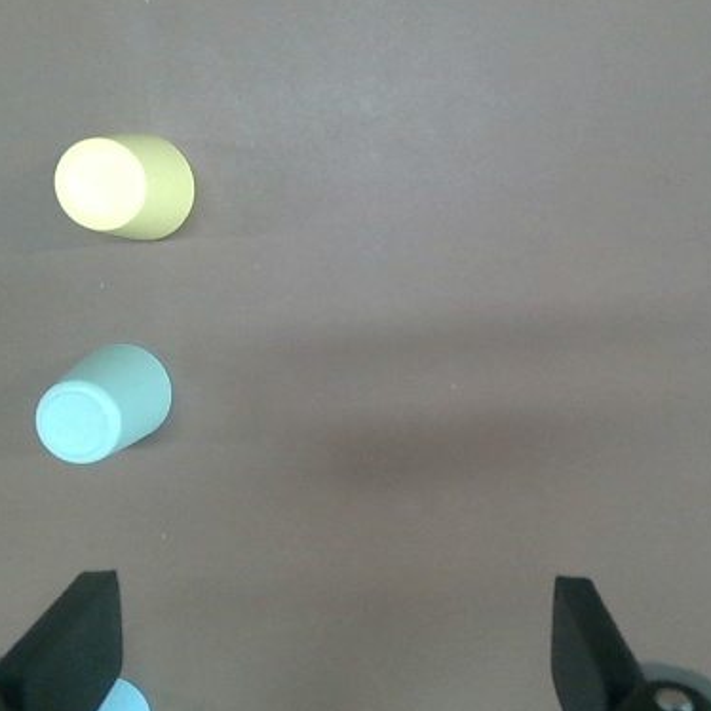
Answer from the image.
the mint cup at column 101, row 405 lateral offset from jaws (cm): left: 17.1
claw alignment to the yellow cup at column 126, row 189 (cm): left: 14.9, up: 11.0
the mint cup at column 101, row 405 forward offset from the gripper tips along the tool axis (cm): 30.4
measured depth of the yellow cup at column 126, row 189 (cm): 44.8
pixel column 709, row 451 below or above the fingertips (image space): above
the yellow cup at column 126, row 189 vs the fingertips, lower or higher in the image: higher
